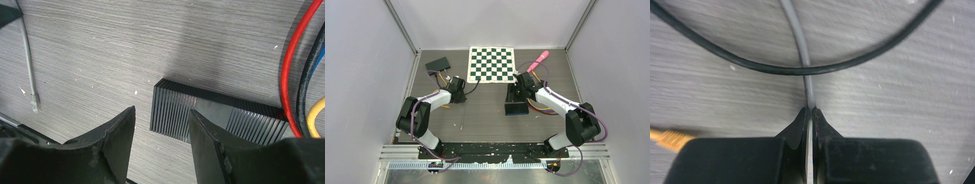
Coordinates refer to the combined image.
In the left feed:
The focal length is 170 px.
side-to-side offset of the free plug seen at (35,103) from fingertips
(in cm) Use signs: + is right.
-27

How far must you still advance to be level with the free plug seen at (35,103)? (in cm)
12

